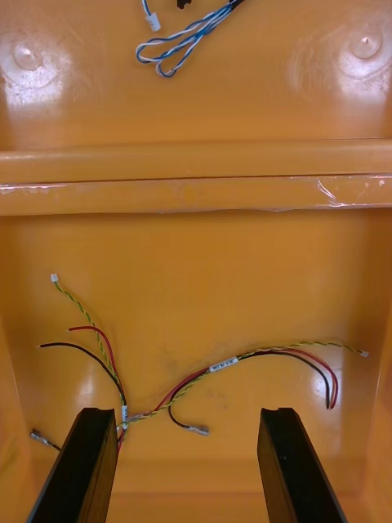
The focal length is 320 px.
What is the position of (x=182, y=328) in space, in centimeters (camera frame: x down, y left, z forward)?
(5.1, 0.5, 24.7)

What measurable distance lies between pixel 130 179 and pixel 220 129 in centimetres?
8.5

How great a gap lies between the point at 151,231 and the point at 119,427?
17.1cm

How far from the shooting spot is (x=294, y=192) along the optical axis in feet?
0.51

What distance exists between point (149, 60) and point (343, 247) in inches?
7.01

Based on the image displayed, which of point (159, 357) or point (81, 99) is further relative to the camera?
point (159, 357)

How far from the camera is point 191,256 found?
231 mm

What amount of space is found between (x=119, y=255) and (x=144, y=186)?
87 millimetres

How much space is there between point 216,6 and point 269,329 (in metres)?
0.21

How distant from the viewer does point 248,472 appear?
0.949 ft

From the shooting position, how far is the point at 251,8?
187 mm

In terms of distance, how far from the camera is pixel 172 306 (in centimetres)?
24.3

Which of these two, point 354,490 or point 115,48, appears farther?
point 354,490

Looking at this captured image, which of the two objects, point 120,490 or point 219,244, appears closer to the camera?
point 219,244

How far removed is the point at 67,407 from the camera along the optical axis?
0.885 feet

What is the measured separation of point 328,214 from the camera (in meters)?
0.22

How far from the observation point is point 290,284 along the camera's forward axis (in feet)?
0.78

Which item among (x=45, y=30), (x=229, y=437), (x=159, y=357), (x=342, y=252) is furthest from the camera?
(x=229, y=437)

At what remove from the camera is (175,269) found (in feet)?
0.77

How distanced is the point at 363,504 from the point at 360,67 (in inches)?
13.88

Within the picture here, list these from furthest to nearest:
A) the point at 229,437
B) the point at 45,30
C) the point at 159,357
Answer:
the point at 229,437 > the point at 159,357 > the point at 45,30

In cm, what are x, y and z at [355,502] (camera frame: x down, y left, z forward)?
(21.8, -15.1, 28.8)

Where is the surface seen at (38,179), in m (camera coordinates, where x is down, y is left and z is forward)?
(-0.040, 0.073, 0.156)
